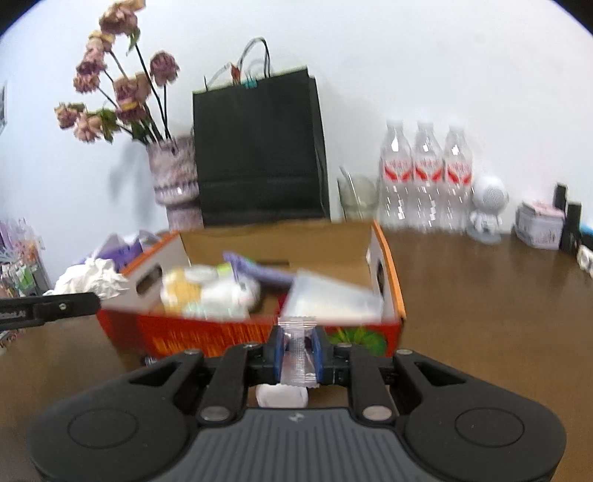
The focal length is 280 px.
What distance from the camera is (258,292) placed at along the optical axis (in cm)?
31.5

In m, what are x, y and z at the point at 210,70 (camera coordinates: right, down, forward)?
(-0.203, -0.458, 0.499)

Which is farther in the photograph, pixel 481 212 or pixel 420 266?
pixel 481 212

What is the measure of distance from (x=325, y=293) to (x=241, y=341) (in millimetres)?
84

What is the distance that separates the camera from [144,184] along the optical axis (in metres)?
0.697

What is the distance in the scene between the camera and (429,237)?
1.612 ft

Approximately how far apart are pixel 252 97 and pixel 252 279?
13.54 inches

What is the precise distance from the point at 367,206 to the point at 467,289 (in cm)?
26.0

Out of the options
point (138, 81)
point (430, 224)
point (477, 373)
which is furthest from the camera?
point (430, 224)

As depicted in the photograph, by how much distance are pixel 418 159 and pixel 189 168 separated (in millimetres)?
468

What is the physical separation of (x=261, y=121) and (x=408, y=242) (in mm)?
347

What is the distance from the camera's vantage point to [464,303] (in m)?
0.303

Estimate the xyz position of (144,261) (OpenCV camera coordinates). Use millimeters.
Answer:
(-217, -8, 350)

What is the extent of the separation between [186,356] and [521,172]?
67.1 centimetres

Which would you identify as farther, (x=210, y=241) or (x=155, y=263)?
(x=210, y=241)

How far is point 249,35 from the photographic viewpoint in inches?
17.34

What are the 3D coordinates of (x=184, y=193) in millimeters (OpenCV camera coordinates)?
(-245, -159, 547)

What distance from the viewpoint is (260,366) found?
90 millimetres

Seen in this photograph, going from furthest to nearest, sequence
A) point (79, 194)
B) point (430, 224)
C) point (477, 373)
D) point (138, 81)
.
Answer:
1. point (79, 194)
2. point (430, 224)
3. point (138, 81)
4. point (477, 373)

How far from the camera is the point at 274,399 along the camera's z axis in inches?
7.88

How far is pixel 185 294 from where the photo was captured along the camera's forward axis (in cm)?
28.8

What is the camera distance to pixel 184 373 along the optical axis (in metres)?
0.073

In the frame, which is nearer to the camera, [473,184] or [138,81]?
[138,81]
